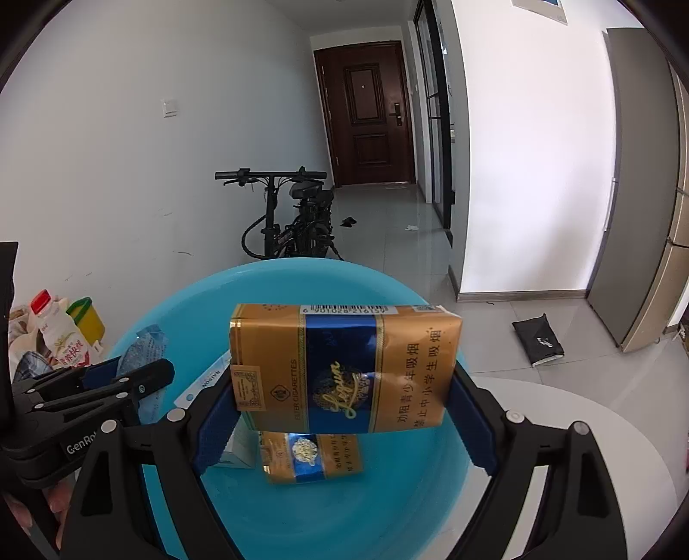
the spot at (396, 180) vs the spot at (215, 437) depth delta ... 3329 millimetres.
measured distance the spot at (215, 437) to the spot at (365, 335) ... 61 millimetres.
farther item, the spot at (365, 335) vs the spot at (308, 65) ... The spot at (308, 65).
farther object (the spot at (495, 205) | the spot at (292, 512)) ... The spot at (495, 205).
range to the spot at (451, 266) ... 1516 millimetres.
